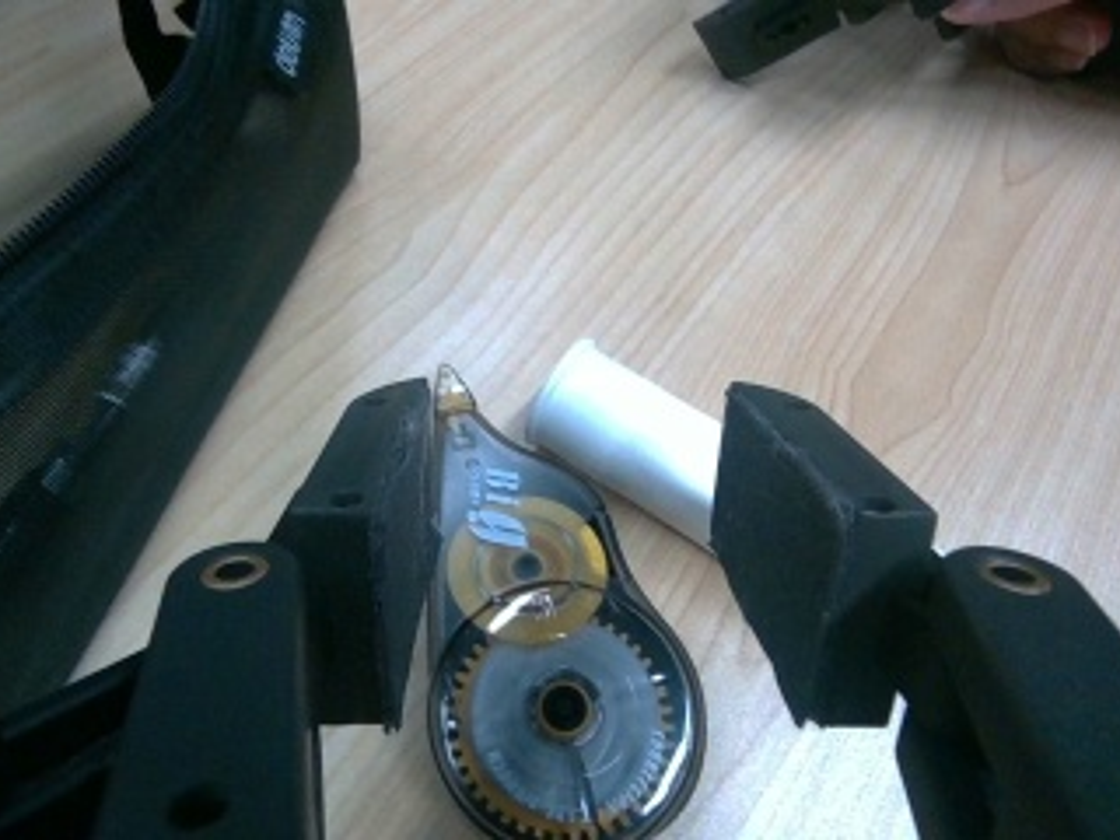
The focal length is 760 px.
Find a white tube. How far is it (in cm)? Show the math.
Position in the image: (617, 428)
Edge pixels: (612, 487), (667, 397)
Apparent size = √((667 − 612)² + (487 − 397)²) = 105 px
Physical size ≈ 2.2 cm
Distance = focal length × physical size / apparent size = 760 × 2.2 / 105 = 15.9 cm
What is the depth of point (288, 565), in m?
0.073
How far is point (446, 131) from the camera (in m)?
0.239
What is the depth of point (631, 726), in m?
0.131
